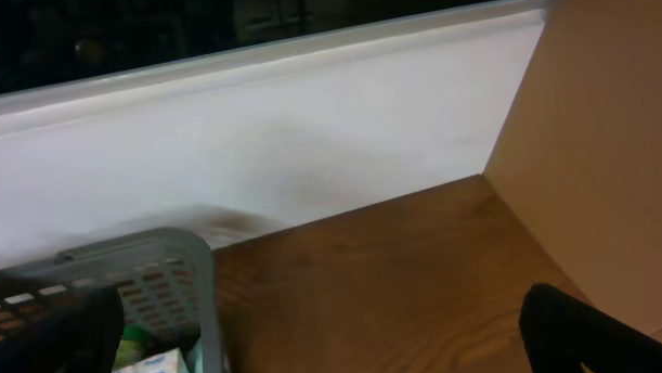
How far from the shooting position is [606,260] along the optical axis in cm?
57.1

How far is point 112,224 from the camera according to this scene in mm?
592

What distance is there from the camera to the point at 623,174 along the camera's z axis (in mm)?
510

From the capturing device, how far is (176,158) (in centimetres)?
53.8

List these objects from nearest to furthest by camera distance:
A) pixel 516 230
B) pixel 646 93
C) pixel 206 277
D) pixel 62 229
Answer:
pixel 206 277 → pixel 646 93 → pixel 62 229 → pixel 516 230

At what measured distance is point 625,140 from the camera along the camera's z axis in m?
0.50

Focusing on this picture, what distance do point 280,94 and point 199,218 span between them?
288 millimetres

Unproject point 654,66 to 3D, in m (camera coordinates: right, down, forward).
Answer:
(0.408, -0.151, 0.443)

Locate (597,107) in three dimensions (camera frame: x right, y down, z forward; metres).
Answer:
(0.400, -0.118, 0.525)

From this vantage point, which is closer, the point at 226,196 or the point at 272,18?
the point at 226,196

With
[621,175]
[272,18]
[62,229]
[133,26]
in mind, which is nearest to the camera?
[621,175]

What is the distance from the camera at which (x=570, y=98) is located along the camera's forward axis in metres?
0.56

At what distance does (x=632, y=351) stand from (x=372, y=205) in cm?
72.4

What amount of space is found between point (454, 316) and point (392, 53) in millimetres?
453

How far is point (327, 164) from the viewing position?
0.65 metres

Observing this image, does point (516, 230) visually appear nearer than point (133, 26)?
Yes

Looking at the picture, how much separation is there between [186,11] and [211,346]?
1.17m

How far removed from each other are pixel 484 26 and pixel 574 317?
57.2 centimetres

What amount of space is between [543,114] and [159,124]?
632 mm

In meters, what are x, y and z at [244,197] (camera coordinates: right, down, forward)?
(-0.159, 0.021, 0.647)

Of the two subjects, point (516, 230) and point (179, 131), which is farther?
point (516, 230)

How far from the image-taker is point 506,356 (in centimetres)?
56.9

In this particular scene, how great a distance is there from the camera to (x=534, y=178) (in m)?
0.68
